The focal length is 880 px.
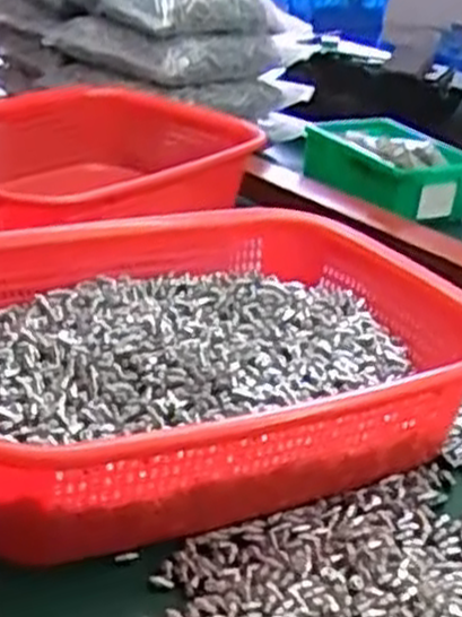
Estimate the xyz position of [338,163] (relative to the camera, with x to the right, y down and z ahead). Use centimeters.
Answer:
(9.7, -13.2, 82.7)

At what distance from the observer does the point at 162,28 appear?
31.04 inches

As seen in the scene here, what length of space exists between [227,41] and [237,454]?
596 mm

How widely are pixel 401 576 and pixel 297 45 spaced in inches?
27.05

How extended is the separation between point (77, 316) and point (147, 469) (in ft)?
0.461

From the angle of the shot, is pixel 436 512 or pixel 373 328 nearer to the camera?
pixel 436 512

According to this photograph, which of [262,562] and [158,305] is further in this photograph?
[158,305]

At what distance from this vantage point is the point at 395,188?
30.06 inches

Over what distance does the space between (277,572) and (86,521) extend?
83mm

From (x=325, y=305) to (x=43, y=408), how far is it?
0.187m

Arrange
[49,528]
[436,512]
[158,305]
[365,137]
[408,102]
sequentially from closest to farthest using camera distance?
[49,528], [436,512], [158,305], [365,137], [408,102]

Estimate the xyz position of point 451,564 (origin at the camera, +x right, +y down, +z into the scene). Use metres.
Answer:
(0.094, 0.110, 0.382)

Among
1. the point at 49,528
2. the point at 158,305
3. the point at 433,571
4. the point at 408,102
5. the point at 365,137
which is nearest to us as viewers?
the point at 49,528

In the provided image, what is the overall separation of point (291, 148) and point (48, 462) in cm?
70.7

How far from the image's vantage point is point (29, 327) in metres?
0.431

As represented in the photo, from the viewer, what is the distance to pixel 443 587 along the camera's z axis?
36.4 centimetres

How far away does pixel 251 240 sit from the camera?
54.4 centimetres

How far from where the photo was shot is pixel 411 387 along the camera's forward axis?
0.379 meters

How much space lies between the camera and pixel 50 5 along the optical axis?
34.84 inches

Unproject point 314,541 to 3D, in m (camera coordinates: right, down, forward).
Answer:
(0.036, 0.101, 0.383)

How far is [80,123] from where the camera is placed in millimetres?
794

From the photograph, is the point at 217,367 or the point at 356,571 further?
the point at 217,367

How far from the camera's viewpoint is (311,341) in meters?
0.465
